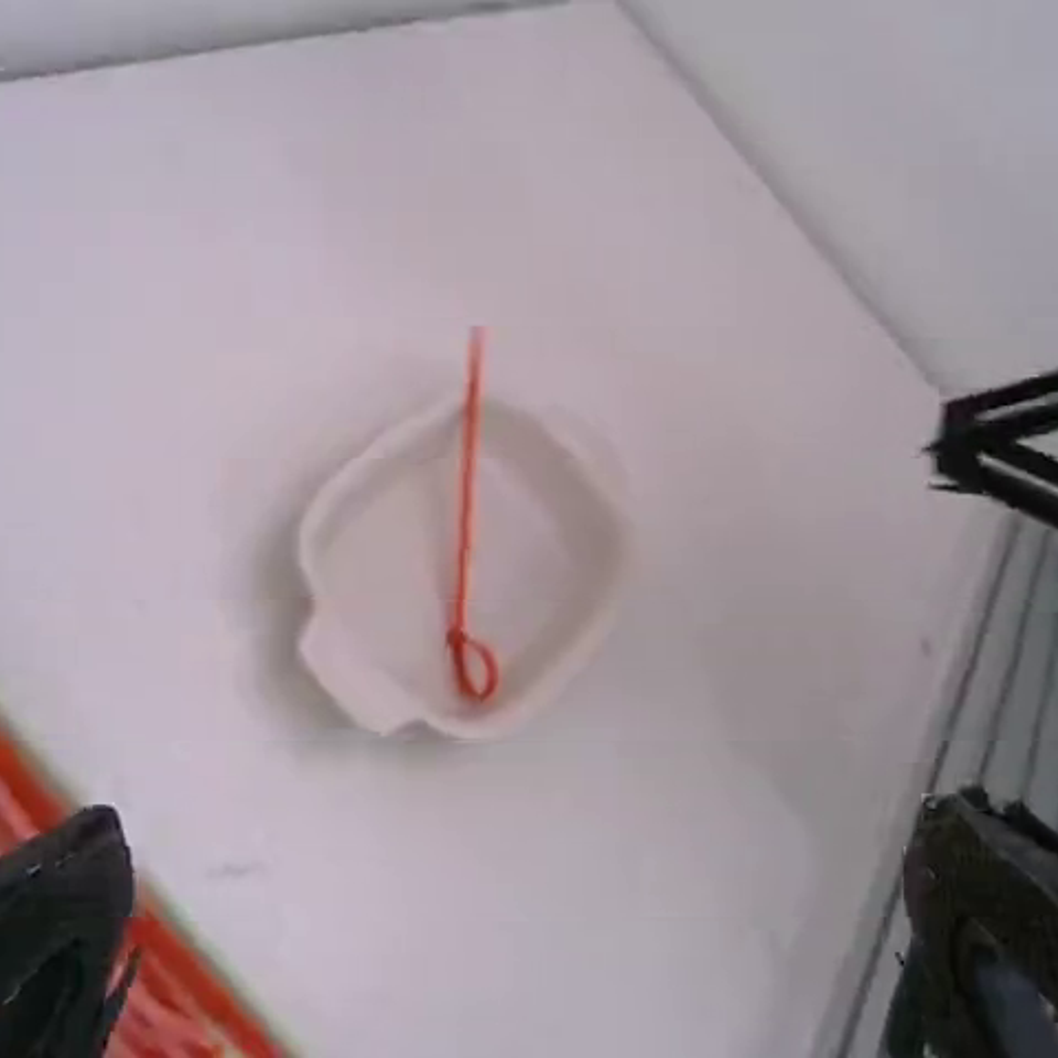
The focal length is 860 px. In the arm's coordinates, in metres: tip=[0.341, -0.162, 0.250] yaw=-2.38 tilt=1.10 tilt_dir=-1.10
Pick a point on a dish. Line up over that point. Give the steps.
Dish: at (349, 668)
Spot straight below the gripper: (126, 1005)
Offset right in the picture ≈ 0.056 m
Offset up in the picture ≈ 0.127 m
Picture right, in the arm's axes = (cos(yaw), sin(yaw)) = (cos(-2.38), sin(-2.38)) = (-0.724, -0.690)
Picture up, in the arm's axes = (-sin(yaw), cos(yaw)) = (0.690, -0.724)
Move = offset right × picture right + offset up × picture up = 0.056 × (-0.724, -0.690) + 0.127 × (0.690, -0.724) = (0.047, -0.131) m
New position = tip + move = (0.341, -0.162) + (0.047, -0.131) = (0.388, -0.293) m
Distance to move = √(0.047² + (-0.131)²) = 0.139 m
Lined up already (within 0.02 m)? 0.139 ≥ 0.02, so no
